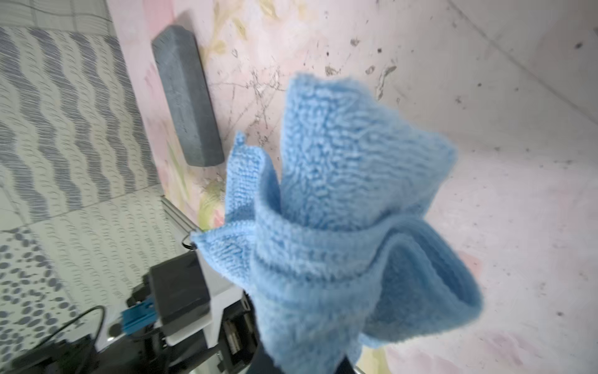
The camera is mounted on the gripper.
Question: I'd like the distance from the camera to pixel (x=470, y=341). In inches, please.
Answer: 6.1 in

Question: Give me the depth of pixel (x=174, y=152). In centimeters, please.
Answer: 45.0 cm

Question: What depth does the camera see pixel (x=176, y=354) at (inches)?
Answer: 7.0 in

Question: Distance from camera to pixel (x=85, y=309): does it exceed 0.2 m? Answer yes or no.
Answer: yes

